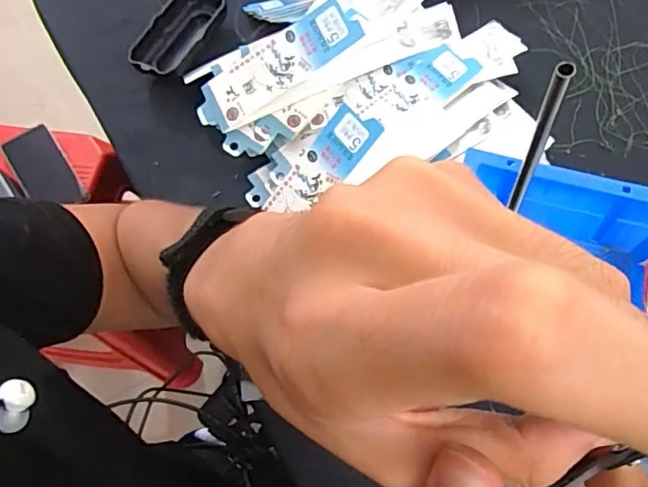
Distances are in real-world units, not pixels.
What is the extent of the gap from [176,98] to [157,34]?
8.6 cm

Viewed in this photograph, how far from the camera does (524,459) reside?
12.0cm

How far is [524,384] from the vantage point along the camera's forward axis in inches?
2.26

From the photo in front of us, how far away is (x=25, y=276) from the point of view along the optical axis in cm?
31.3

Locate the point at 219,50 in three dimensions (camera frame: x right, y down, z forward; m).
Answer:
(-0.100, -0.194, 0.601)

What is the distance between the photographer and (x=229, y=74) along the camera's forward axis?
52.0 centimetres

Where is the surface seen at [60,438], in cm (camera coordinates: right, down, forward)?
(-13.2, 10.2, 28.9)

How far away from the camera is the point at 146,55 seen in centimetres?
60.2

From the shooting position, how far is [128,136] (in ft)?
1.913

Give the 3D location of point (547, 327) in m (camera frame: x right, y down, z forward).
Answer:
(0.025, 0.009, 0.056)

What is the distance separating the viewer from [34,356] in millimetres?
301

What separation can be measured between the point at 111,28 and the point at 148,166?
0.615 ft

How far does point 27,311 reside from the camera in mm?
311

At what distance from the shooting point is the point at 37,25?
2223 mm

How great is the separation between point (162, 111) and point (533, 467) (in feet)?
1.740

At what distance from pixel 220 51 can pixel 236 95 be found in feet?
0.367
